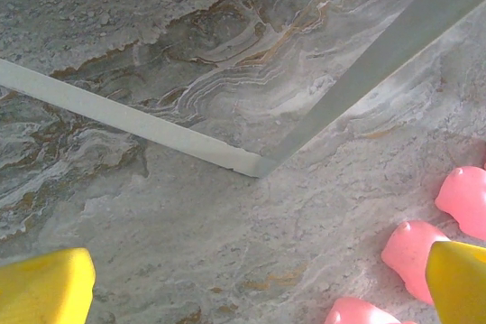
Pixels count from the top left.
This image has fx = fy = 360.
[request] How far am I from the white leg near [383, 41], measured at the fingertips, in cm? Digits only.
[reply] 6.3
